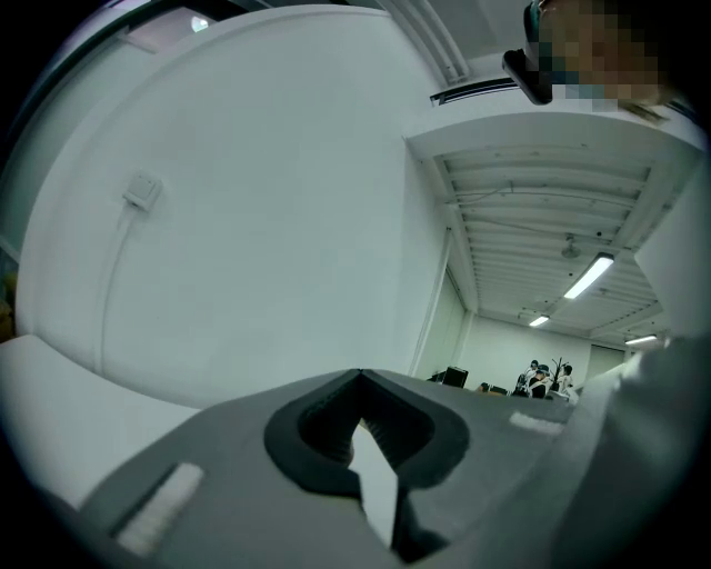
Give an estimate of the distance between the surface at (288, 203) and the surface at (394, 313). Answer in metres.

0.87 metres

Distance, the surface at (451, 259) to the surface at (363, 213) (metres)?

1.90 metres

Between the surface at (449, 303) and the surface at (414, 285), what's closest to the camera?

the surface at (414, 285)

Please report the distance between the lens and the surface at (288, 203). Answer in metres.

0.50 metres

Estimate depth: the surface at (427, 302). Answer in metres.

1.47 metres

